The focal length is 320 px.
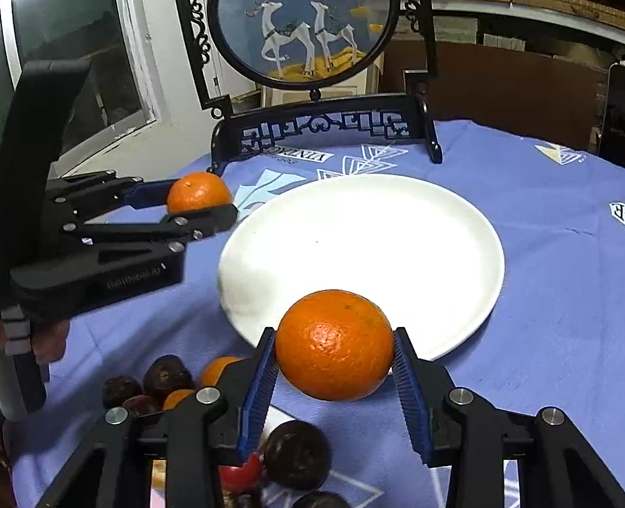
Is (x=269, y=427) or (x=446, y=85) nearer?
(x=269, y=427)

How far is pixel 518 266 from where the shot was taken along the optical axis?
262mm

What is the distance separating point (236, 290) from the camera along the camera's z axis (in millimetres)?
273

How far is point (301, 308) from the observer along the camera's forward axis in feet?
0.364

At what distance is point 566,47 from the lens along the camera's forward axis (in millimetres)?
644

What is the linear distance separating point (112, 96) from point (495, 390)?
5.176 feet

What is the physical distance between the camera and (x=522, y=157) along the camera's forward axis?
42.8 centimetres

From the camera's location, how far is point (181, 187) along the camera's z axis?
0.629ft

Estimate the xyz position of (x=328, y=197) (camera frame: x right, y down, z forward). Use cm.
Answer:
(1.8, -6.6, 37.0)

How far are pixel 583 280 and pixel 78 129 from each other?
62.63 inches

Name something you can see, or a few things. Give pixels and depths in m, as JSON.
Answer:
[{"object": "plate", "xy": [366, 239], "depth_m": 0.325}, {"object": "black-framed round deer screen", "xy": [306, 6], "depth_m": 0.384}, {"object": "blue tablecloth", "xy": [567, 317], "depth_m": 0.204}]

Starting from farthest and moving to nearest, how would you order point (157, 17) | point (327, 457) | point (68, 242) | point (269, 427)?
point (157, 17)
point (269, 427)
point (327, 457)
point (68, 242)

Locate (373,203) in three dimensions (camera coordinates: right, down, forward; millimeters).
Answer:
(70, -58, 361)

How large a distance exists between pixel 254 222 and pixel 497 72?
1.033 m

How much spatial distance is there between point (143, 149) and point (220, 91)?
0.467m

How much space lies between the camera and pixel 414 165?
0.454m

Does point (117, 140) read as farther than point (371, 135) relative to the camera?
Yes

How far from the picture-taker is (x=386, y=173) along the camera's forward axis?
44.6cm
